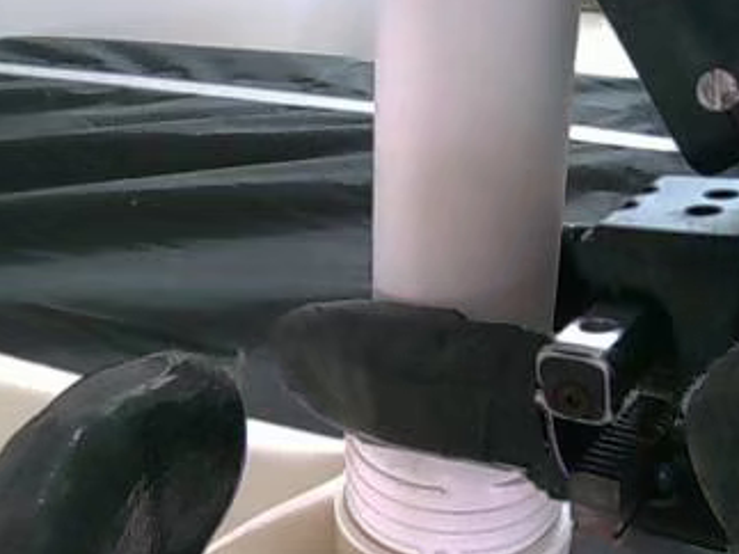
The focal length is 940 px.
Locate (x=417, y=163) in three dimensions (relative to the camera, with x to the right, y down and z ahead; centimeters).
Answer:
(0.8, -1.9, 16.5)

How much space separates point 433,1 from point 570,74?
0.027 metres

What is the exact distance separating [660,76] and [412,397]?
0.224 feet

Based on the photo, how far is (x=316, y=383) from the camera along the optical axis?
18.3 cm

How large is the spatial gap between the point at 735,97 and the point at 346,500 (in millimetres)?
115

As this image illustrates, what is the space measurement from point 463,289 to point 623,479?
1.72 inches

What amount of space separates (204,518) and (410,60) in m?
0.097

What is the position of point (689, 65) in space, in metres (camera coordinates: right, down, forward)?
(0.046, -0.030, 0.136)

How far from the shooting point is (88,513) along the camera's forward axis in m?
0.066

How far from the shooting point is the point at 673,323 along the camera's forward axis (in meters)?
0.146

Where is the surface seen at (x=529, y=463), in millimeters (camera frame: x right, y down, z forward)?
(28, 32, 159)

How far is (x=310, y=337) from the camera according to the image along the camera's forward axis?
18.1 centimetres

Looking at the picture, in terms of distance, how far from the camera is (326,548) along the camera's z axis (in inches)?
8.29

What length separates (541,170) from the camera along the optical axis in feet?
0.534

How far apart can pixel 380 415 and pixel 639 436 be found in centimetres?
4.9

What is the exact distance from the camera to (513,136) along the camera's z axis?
0.522ft

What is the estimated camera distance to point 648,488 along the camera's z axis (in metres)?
0.151

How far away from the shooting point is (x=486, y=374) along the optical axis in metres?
0.158
